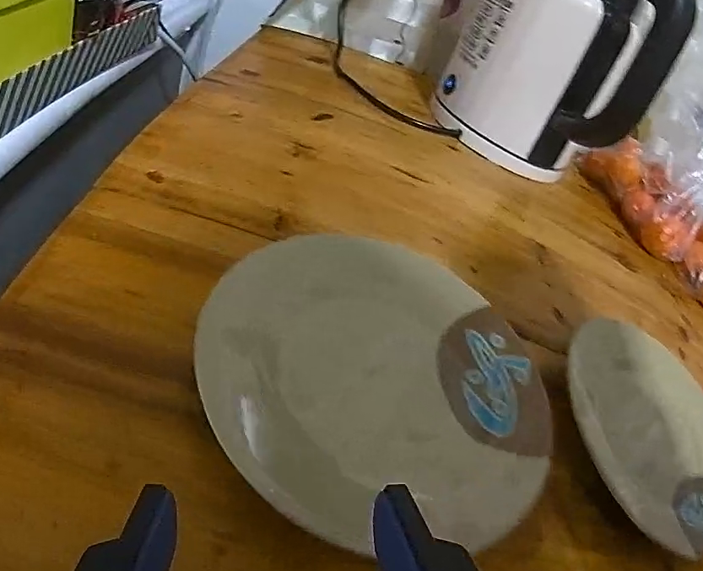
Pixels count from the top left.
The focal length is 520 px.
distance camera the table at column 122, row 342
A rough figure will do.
185 mm, roughly.
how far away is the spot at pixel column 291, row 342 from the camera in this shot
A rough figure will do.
It's roughly 199 mm from the lens.
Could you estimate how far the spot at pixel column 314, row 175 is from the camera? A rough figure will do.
Around 313 mm.
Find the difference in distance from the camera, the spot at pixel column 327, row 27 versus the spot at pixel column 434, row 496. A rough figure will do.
The spot at pixel column 327, row 27 is 351 mm farther back.
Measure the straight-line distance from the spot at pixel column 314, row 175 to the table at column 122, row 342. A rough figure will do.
It's about 169 mm.
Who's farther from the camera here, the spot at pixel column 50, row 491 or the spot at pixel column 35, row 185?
My answer is the spot at pixel column 35, row 185.
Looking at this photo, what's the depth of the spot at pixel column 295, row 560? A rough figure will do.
The depth is 150 mm.
